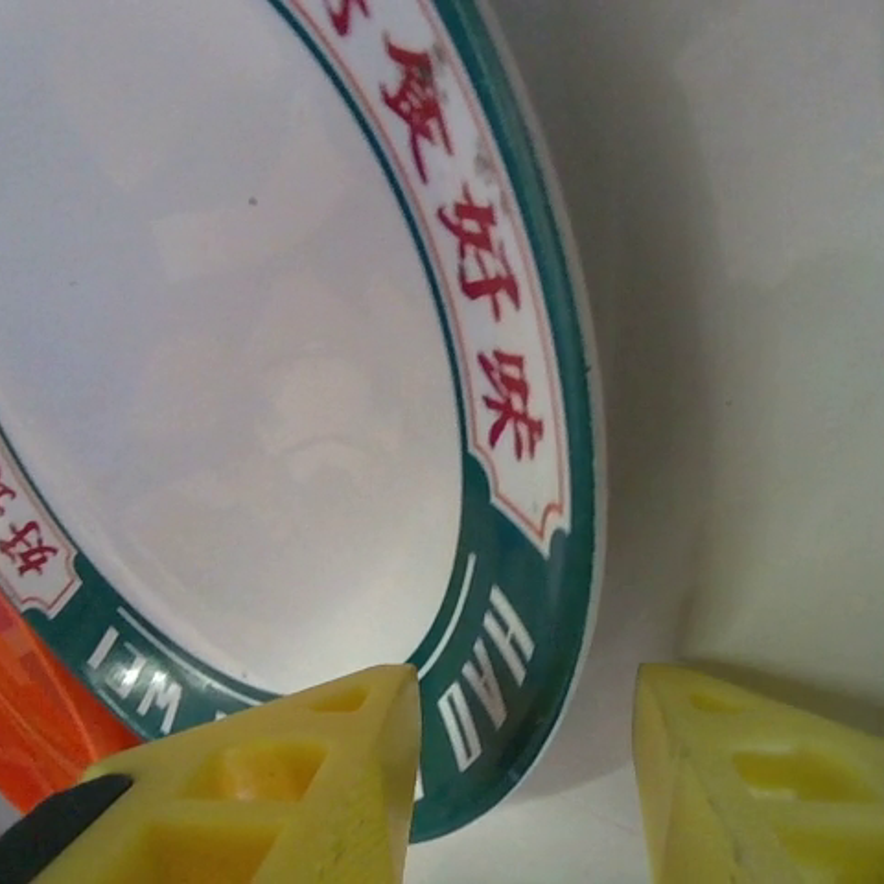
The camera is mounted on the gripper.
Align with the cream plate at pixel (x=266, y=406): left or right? left
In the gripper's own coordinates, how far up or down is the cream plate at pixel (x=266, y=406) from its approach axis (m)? up 0.027 m
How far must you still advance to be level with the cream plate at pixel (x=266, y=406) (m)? 0.032 m
